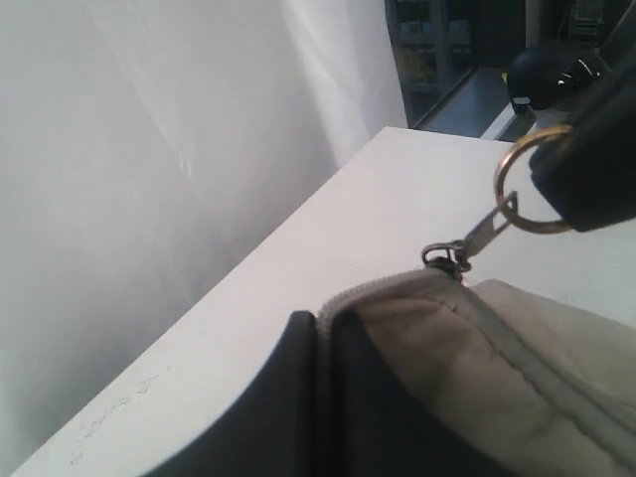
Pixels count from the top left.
(1) Compared with the surface at (x=129, y=147), is the surface at (x=375, y=88) closer to the camera? Yes or no?
Solution: No
(2) Which object, the surface at (x=73, y=415) or the surface at (x=41, y=134), has more distance to the camera?
Solution: The surface at (x=73, y=415)
(3) Which is nearest the camera out of the surface at (x=243, y=153) and the surface at (x=73, y=55)?
Solution: The surface at (x=73, y=55)
(4) Is the camera more than 100 centimetres away from the surface at (x=328, y=244)? Yes or no?
Solution: No
